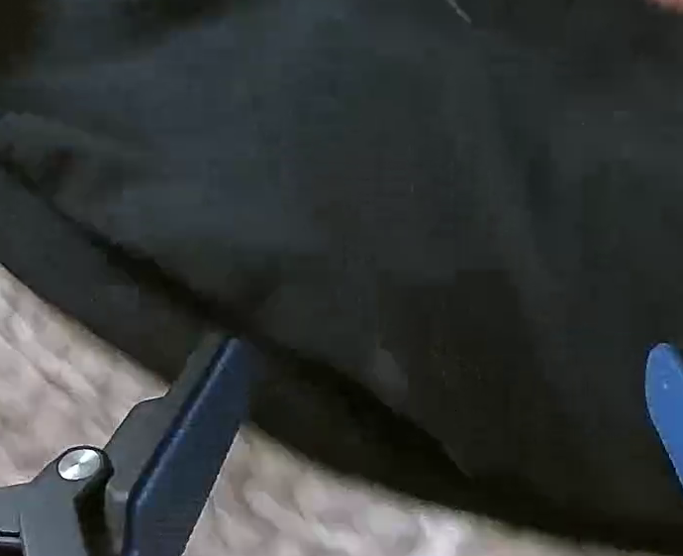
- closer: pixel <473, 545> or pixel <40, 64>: pixel <473, 545>
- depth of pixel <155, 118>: 19.5 centimetres
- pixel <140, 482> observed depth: 7.7 centimetres
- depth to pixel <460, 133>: 18.1 centimetres
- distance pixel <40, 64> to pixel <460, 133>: 16.4 centimetres
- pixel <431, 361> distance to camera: 15.7 centimetres
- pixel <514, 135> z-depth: 17.9 centimetres
